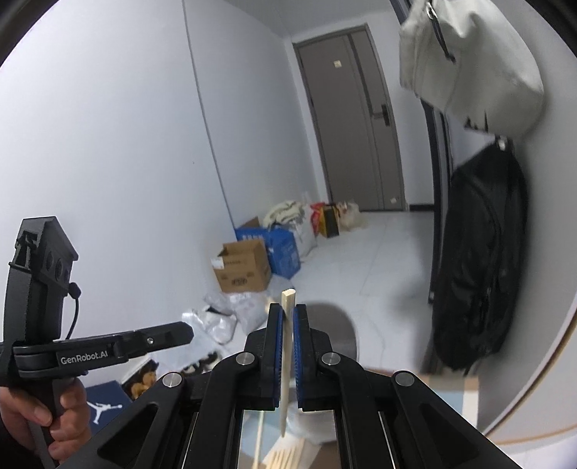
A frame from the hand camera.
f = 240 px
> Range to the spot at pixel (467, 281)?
That's 31.0 centimeters.
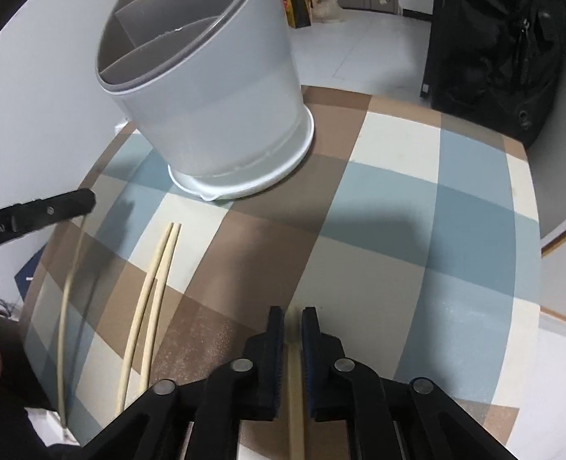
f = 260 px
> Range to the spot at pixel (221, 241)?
That's 15.3 centimeters.
